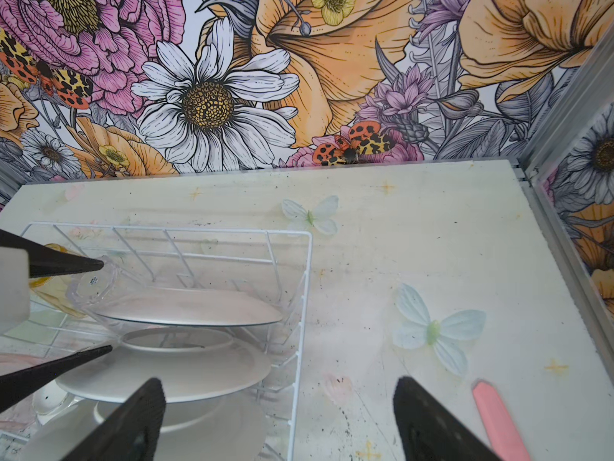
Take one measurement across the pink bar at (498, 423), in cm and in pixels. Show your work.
Actual size ≈ 2.9 cm
Edges: (486, 429), (511, 417)
Apparent size = √((511 − 486)² + (429 − 417)²) = 28 px
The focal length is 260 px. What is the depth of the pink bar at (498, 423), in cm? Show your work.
Distance from the camera = focal length × actual size ÷ apparent size = 260 × 2.9 ÷ 28 = 26.9 cm
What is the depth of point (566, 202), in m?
0.409
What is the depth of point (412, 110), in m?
0.427
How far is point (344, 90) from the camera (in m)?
0.414
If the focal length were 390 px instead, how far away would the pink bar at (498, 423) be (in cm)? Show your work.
Distance from the camera = focal length × actual size ÷ apparent size = 390 × 2.9 ÷ 28 = 40.4 cm
